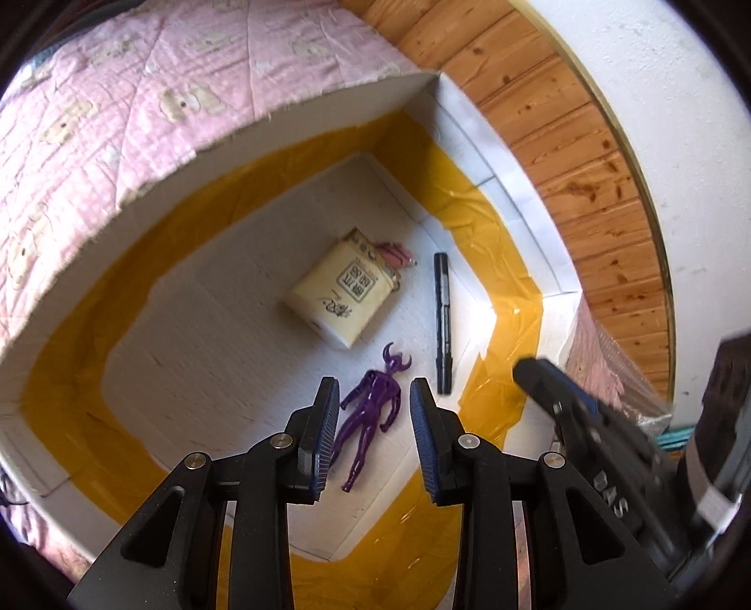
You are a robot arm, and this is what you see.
Q1. Judging by the image, how wide do you think the cream packet at <340, 293> is (mm)? No need to be exact. Digits only.
A1. 73

Q2. For the white foam box at <469, 122> and the pink binder clip at <396, 253>, which is farther from the camera?
A2. pink binder clip

Q3. The black marker at <441, 320> is how far from the camera (mm)? No need to be exact. Digits only.
A3. 260

Q4. depth from camera for the cream packet at <340, 293>
I need it in mm. No need to be exact. Digits only.
A4. 191

